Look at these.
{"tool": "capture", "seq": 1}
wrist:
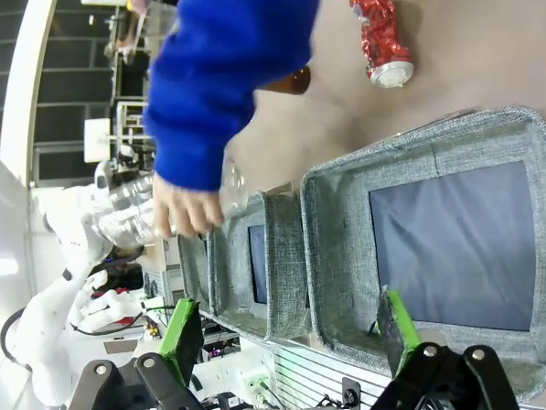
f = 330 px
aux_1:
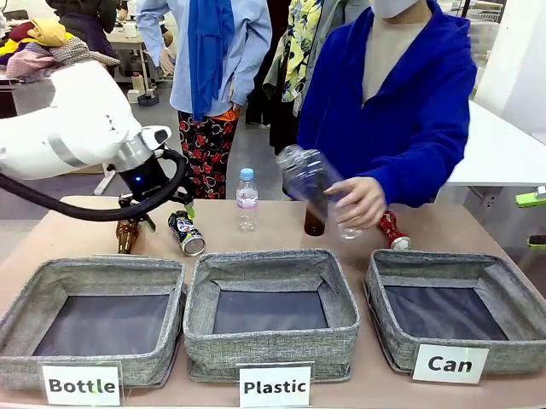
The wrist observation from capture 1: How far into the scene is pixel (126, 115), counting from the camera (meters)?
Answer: 4.832 metres
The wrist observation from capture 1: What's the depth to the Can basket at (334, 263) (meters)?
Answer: 0.413 metres
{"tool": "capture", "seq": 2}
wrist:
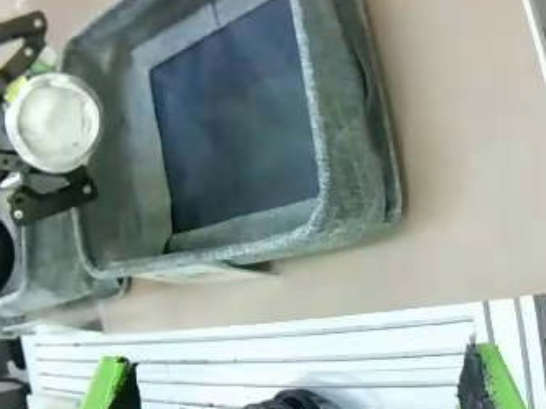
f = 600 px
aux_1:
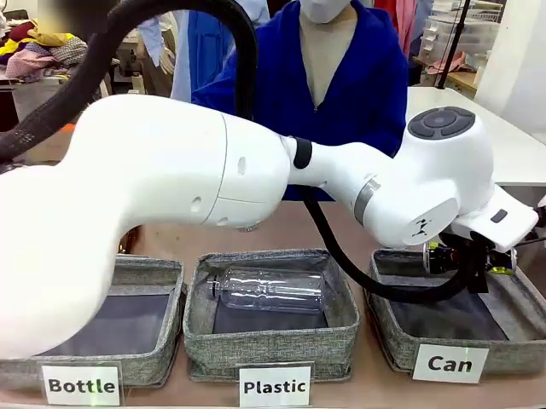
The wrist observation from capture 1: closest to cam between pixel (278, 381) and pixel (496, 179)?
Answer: pixel (496, 179)
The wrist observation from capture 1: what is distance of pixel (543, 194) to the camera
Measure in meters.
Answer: 0.217 metres
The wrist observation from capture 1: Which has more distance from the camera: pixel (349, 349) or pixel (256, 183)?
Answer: pixel (256, 183)
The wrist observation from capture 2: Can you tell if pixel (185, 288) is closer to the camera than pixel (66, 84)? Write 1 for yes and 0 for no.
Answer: 0
